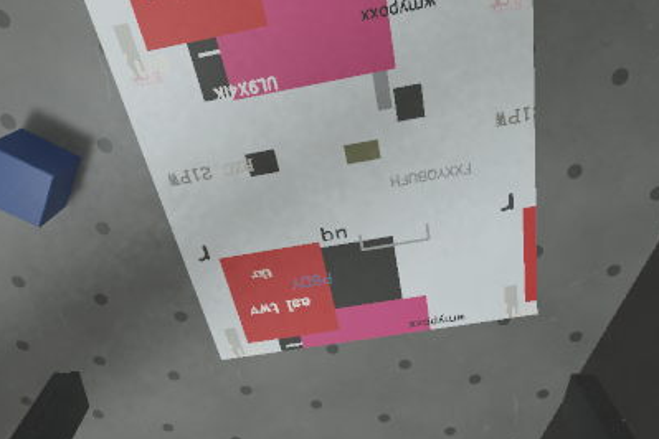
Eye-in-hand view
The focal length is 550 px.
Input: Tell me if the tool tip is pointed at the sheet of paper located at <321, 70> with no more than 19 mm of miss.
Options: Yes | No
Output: No
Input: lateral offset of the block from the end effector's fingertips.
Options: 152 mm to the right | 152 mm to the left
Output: 152 mm to the left
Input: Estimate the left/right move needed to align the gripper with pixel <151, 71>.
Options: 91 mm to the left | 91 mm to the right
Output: 91 mm to the left
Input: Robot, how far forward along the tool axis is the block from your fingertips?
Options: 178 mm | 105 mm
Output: 178 mm
